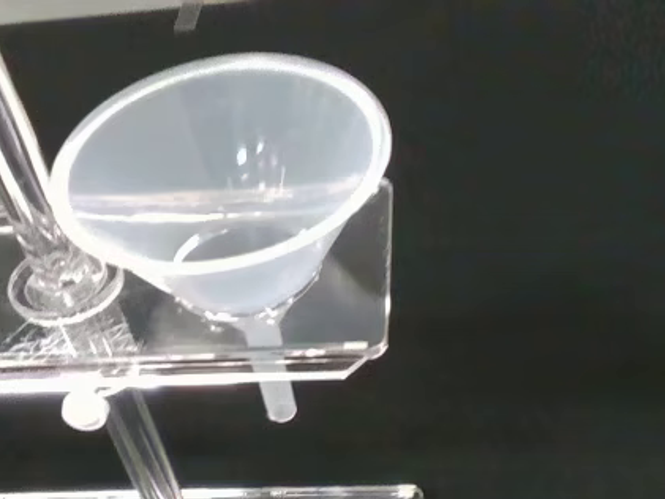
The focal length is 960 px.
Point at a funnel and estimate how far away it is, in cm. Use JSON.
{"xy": [214, 180], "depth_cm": 28.8}
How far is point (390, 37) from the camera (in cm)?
72.4
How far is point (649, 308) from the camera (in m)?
0.50
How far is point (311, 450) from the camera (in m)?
0.47
